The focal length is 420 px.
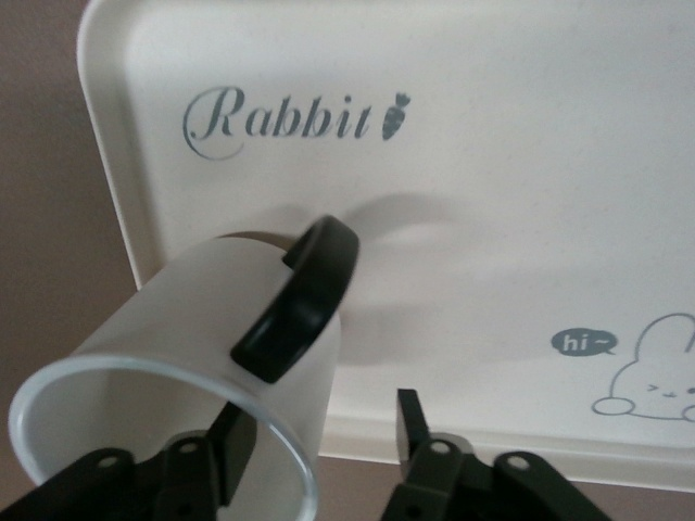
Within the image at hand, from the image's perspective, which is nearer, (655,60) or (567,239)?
(655,60)

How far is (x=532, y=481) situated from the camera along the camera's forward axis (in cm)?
9.9

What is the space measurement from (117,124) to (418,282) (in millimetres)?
136

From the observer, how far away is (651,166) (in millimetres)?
150

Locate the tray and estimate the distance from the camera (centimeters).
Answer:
(489, 163), 15.5 centimeters

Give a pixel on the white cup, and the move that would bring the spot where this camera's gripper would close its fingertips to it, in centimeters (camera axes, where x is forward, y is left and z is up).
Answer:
(218,327), offset (-4.4, 2.7, 4.4)

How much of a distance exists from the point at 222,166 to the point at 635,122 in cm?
15.2

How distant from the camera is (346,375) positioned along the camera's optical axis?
211 mm

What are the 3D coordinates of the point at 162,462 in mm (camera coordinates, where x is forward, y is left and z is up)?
(111, 50, -53)

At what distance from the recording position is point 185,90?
0.15 m

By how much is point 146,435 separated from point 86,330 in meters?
0.09

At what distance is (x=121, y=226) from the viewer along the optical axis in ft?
0.58

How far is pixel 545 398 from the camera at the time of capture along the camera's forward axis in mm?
206

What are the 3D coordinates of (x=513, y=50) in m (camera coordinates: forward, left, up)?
(0.137, -0.053, 0.070)

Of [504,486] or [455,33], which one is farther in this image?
[455,33]

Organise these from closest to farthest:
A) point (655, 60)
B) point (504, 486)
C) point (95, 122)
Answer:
point (504, 486) → point (655, 60) → point (95, 122)

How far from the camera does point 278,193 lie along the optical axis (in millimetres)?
170

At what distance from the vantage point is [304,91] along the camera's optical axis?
0.15 metres

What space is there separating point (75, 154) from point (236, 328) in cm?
11.8
